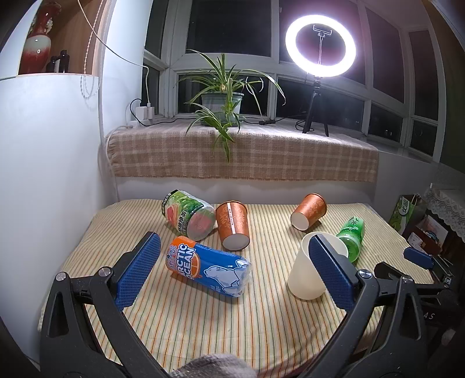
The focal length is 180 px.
1. Which one's nearer, the blue Arctic Ocean bottle or the green-and-pink can?
[a] the green-and-pink can [b] the blue Arctic Ocean bottle
b
